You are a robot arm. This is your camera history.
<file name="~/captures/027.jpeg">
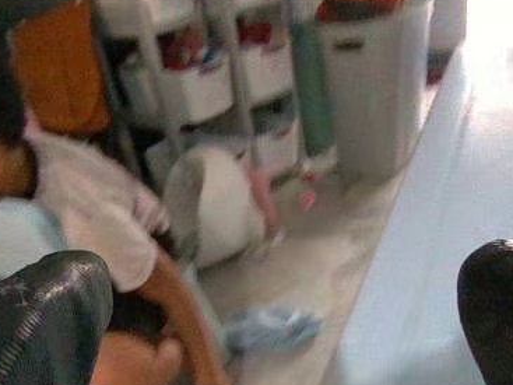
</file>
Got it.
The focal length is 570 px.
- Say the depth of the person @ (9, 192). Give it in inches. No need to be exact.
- Roughly 31 in.
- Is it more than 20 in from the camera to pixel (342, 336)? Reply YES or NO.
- NO.
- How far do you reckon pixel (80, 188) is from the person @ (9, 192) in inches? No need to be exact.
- Roughly 4 in.
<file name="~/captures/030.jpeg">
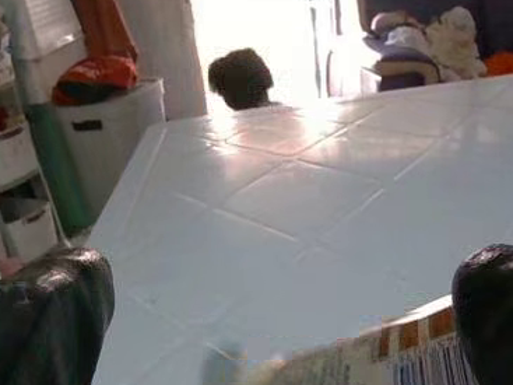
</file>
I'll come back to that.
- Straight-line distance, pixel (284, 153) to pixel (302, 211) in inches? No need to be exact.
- Roughly 5 in.
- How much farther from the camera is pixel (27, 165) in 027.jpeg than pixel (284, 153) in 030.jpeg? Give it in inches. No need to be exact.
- 9 in.
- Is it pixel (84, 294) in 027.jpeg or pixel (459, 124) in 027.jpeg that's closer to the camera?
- Pixel (84, 294) in 027.jpeg.
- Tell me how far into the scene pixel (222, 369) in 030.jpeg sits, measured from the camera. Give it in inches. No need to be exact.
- Roughly 11 in.
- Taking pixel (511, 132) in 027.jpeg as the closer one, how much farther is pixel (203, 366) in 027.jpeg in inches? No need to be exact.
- Roughly 21 in.
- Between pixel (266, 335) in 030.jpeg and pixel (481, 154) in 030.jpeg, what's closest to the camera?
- Pixel (266, 335) in 030.jpeg.
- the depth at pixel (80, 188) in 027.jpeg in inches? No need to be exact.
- Roughly 33 in.
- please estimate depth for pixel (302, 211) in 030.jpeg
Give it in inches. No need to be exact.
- Roughly 18 in.
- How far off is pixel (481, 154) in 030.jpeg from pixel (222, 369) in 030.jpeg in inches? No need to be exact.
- Roughly 13 in.
